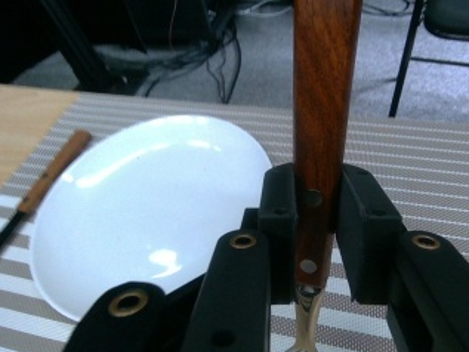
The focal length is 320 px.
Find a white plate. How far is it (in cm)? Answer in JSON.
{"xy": [141, 206], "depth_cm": 28.1}
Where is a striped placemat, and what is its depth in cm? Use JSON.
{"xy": [428, 178], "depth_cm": 27.9}
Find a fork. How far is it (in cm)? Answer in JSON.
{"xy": [324, 111], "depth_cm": 8.1}
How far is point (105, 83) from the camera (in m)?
1.38
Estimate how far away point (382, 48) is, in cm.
143.0
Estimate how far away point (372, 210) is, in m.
0.08
